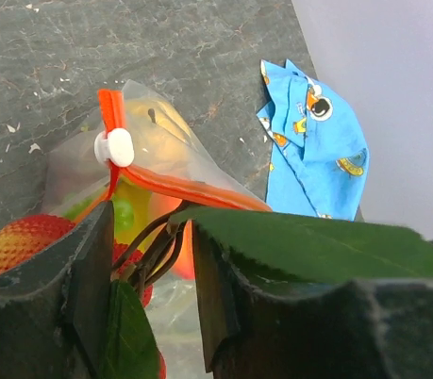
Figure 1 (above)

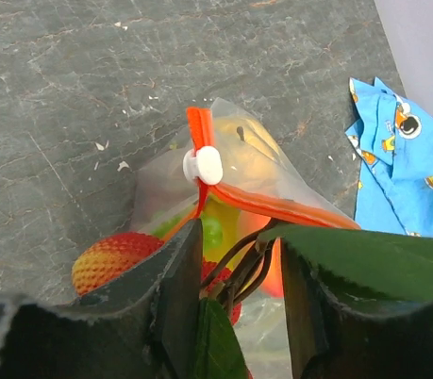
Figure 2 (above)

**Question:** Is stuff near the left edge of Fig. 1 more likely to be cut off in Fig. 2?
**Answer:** no

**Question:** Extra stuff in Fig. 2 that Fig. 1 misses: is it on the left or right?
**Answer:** left

